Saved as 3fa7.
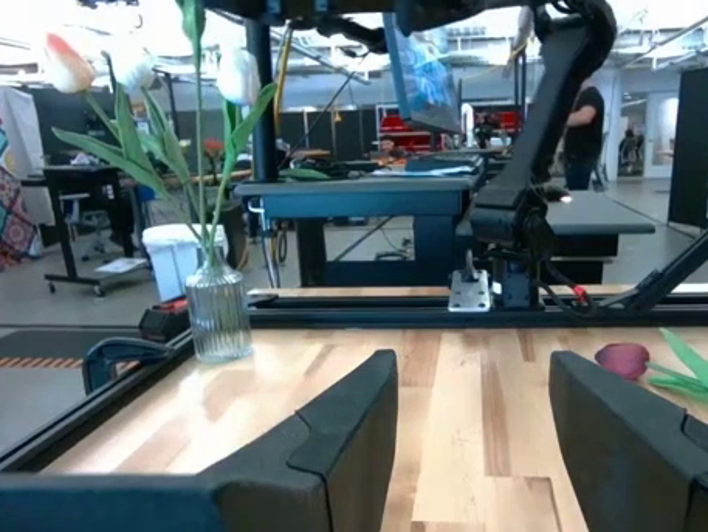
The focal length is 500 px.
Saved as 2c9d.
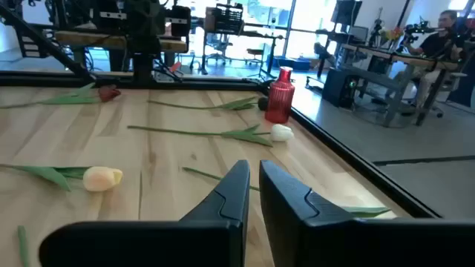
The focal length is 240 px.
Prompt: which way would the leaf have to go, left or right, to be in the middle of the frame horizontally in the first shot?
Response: Left.

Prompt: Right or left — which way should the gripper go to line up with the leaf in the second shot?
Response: Left.

